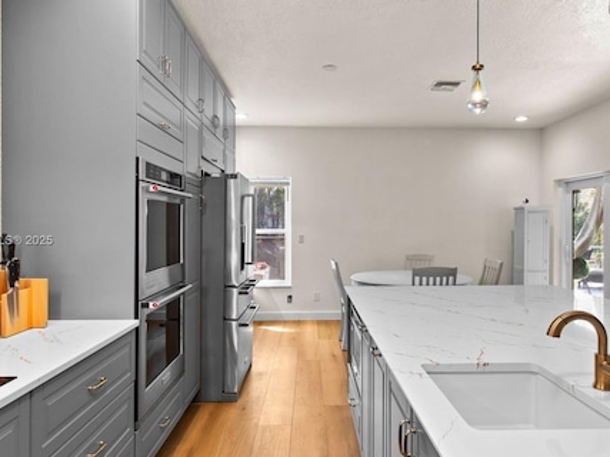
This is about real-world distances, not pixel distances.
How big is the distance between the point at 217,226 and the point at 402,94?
2520 millimetres

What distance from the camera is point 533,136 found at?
6.27 metres

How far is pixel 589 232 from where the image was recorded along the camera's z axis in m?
5.30

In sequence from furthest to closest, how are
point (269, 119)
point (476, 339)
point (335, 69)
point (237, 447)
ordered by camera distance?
point (269, 119) > point (335, 69) > point (237, 447) > point (476, 339)

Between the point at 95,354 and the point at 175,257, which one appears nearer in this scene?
the point at 95,354

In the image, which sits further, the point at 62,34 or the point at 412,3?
the point at 412,3

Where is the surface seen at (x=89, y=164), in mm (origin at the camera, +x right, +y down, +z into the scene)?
(-965, -283, 2094)

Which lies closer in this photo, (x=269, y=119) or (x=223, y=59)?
(x=223, y=59)

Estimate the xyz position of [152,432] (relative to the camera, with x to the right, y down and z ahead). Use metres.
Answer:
(-0.76, 1.02, 2.27)

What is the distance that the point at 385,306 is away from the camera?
2.29m

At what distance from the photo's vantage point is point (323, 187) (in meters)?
6.22

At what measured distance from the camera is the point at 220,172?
3.99m

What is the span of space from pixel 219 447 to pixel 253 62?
2.89m

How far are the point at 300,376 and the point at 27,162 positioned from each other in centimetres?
266

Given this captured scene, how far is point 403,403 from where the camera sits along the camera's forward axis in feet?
4.01

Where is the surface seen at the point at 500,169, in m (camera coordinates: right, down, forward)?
(2.76, -0.83, 6.26)

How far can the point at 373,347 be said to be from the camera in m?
1.80

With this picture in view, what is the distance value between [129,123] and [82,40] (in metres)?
0.42

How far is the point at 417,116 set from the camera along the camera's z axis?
5550mm

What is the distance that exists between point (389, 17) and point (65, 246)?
93.4 inches

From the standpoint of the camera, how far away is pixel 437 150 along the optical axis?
6261 mm

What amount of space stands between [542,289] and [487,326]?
4.16 ft

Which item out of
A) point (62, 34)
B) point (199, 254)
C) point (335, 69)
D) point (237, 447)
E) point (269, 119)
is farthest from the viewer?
point (269, 119)
